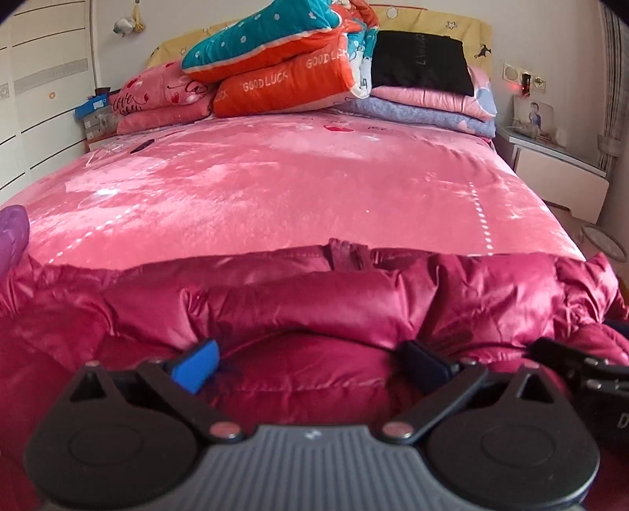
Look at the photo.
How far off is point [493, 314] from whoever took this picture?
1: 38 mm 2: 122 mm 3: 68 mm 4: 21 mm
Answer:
2
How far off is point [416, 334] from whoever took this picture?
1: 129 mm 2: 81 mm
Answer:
1
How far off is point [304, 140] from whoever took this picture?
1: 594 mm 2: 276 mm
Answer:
1
